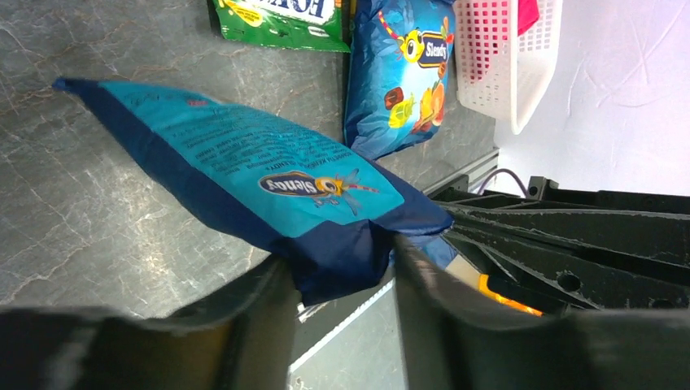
Q1. Tell me: the spot at pixel (601, 278) or the spot at pixel (506, 140), which is nearer the camera? Answer in JSON.
A1. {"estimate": "spot at pixel (601, 278)"}

Q2. Tell me: the spot at pixel (37, 62) or the spot at pixel (144, 271), which is nearer the camera? Answer in JSON.
A2. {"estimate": "spot at pixel (37, 62)"}

Q3. Tell me: the spot at pixel (482, 164) or the spot at pixel (652, 198), which is nearer the camera? Answer in JSON.
A3. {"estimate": "spot at pixel (652, 198)"}

Q4. What is the depth value of the spot at pixel (470, 301), in millimetres? A rough figure will do. Answer in JSON.
A4. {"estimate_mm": 79}

Q5. I'm wondering how far the spot at pixel (601, 278) is from the spot at pixel (506, 140). (in millimetres) A rough figure will do. Answer in JSON.
A5. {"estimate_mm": 741}

